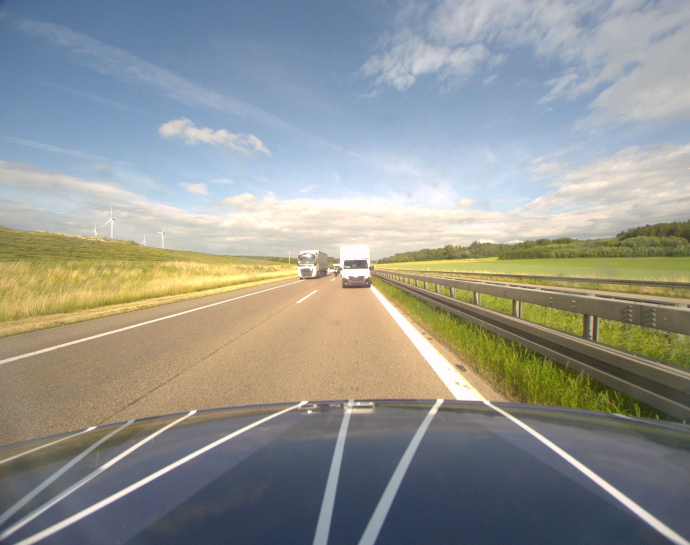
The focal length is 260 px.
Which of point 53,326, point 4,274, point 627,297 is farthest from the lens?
point 4,274

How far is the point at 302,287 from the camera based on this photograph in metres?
21.2

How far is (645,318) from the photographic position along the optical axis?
3868mm

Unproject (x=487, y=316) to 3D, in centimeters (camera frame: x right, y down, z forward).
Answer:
(301, 93, 548)

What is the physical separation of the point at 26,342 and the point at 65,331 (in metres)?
1.33

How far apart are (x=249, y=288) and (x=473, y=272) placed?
92.6 ft

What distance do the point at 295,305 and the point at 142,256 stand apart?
58592 millimetres

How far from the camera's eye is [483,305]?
580 centimetres

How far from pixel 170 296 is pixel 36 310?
6.80 metres

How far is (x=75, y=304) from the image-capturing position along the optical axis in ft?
41.7

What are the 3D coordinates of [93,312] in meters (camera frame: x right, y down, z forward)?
(-11.46, 1.80, 12.40)

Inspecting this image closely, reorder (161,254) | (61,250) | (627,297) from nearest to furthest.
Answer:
(627,297) → (61,250) → (161,254)

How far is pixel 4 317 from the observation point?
396 inches

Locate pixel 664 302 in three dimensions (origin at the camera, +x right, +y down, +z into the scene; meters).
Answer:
(14.30, 1.31, 11.37)

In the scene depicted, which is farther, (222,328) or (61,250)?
(61,250)

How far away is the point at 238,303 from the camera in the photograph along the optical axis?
43.0 ft

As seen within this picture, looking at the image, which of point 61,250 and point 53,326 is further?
point 61,250

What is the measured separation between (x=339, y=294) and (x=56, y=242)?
63729 mm

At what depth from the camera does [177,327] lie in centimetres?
804

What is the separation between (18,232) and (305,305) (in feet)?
260

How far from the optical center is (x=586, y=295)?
1406cm

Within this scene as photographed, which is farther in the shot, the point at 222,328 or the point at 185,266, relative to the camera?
the point at 185,266

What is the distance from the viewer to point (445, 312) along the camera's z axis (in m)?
6.18
